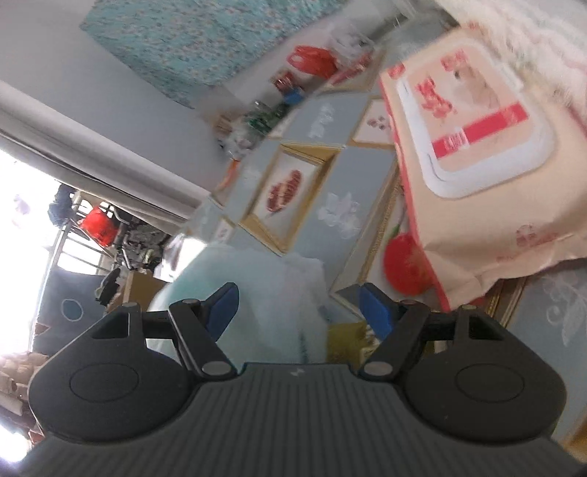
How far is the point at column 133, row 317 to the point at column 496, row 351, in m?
0.108 m
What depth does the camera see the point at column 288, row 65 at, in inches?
54.8 in.
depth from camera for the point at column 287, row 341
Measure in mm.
About 148 mm from the camera.
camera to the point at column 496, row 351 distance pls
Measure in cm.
Roughly 5.4 cm.
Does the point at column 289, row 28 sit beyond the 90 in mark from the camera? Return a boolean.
False
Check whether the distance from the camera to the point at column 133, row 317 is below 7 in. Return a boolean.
True
